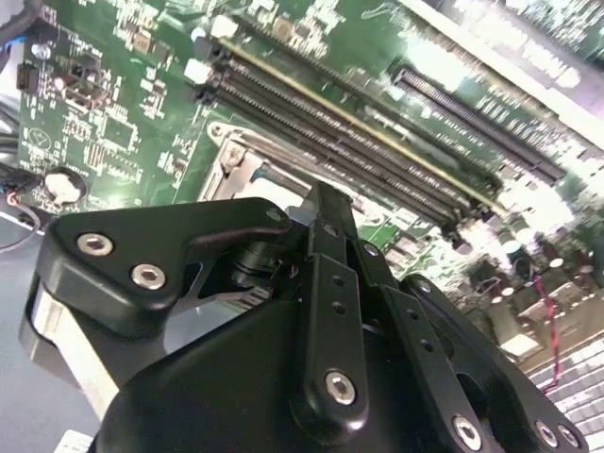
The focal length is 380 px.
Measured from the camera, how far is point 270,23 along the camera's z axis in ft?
0.509

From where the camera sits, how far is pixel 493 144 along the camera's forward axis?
0.165 metres

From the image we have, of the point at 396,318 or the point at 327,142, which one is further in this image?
the point at 327,142

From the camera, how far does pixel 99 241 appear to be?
0.075 metres

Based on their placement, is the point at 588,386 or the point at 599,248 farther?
the point at 588,386

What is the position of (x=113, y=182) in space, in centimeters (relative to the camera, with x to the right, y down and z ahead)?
(-10.8, -2.4, 21.5)

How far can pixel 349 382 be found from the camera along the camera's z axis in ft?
0.221

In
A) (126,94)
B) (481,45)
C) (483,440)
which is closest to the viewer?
(483,440)

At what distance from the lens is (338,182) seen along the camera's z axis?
19.4 centimetres

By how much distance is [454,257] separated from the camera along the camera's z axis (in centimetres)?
21.4

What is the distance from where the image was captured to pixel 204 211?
10.0 cm

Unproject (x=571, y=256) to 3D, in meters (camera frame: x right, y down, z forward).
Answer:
(0.147, 0.018, 0.200)

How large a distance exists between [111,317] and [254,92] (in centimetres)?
12.8

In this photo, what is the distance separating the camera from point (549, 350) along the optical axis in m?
0.203

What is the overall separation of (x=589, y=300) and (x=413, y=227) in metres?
0.099

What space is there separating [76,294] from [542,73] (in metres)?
0.114

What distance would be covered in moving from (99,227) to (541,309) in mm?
225

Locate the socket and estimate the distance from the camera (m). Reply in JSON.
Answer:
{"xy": [237, 156], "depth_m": 0.189}
